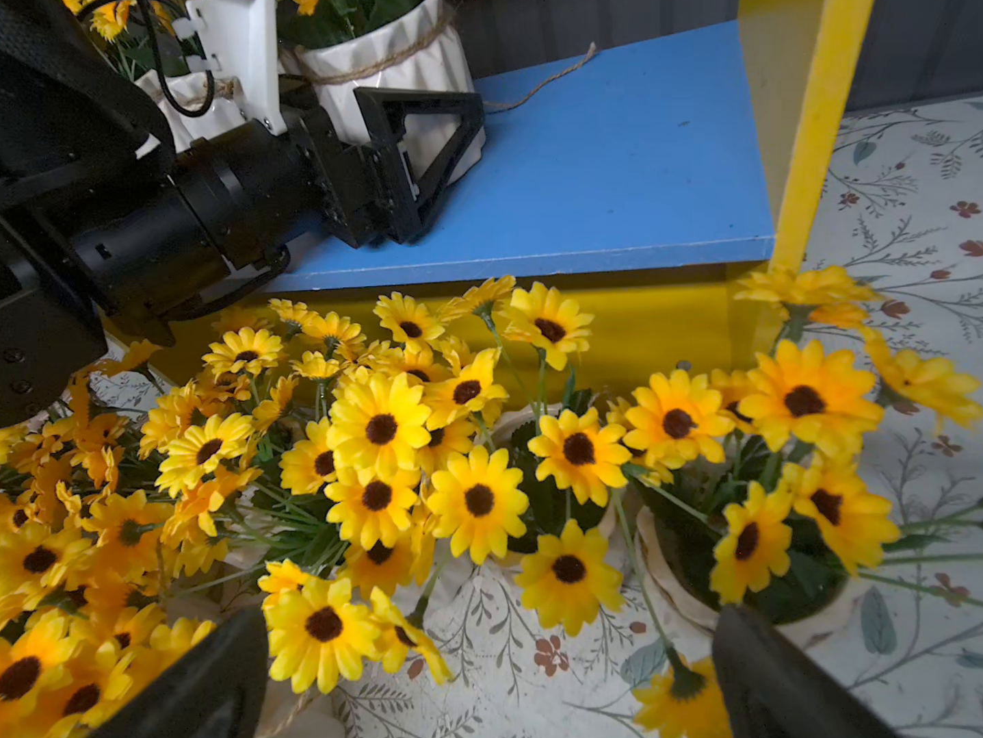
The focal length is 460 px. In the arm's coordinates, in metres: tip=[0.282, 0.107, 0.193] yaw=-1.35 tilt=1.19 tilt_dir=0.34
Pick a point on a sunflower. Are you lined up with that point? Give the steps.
Sunflower: at (566, 580)
Spot straight below the gripper: (600, 731)
Offset right in the picture ≈ 0.006 m (measured in the arm's xy plane; from this camera angle, the point appears left of the landing spot)
Offset up in the picture ≈ 0.030 m
Picture right, in the arm's axes = (cos(yaw), sin(yaw)) = (cos(-1.35), sin(-1.35)) = (0.219, -0.976)
Picture up, in the arm's axes = (-sin(yaw), cos(yaw)) = (0.976, 0.219)
Move = offset right · picture right + offset up · picture up = 0.006 · (0.219, -0.976) + 0.030 · (0.976, 0.219) = (0.031, 0.001) m
New position = tip + move = (0.282, 0.107) + (0.031, 0.001) = (0.313, 0.108) m
Distance to move = √(0.031² + 0.001²) = 0.031 m
Lined up (within 0.02 m)? 0.031 ≥ 0.02, so no
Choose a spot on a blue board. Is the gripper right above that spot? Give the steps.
Blue board: at (616, 178)
Spot straight below the gripper: (600, 731)
Offset right in the picture ≈ 0.053 m
Offset up in the picture ≈ 0.205 m
Picture right, in the arm's axes = (cos(yaw), sin(yaw)) = (cos(-1.35), sin(-1.35)) = (0.219, -0.976)
Picture up, in the arm's axes = (-sin(yaw), cos(yaw)) = (0.976, 0.219)
Move = offset right · picture right + offset up · picture up = 0.053 · (0.219, -0.976) + 0.205 · (0.976, 0.219) = (0.212, -0.007) m
New position = tip + move = (0.282, 0.107) + (0.212, -0.007) = (0.494, 0.100) m
Distance to move = √(0.212² + (-0.007)²) = 0.212 m
Lined up (within 0.02 m)? 0.212 ≥ 0.02, so no
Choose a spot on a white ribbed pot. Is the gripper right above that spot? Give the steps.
White ribbed pot: at (434, 69)
Spot straight below the gripper: (600, 731)
Offset right in the picture ≈ -0.035 m
Offset up in the picture ≈ 0.265 m
Picture right, in the arm's axes = (cos(yaw), sin(yaw)) = (cos(-1.35), sin(-1.35)) = (0.219, -0.976)
Picture up, in the arm's axes = (-sin(yaw), cos(yaw)) = (0.976, 0.219)
Move = offset right · picture right + offset up · picture up = -0.035 · (0.219, -0.976) + 0.265 · (0.976, 0.219) = (0.251, 0.092) m
New position = tip + move = (0.282, 0.107) + (0.251, 0.092) = (0.533, 0.199) m
Distance to move = √(0.251² + 0.092²) = 0.267 m
Lined up (within 0.02 m)? 0.267 ≥ 0.02, so no
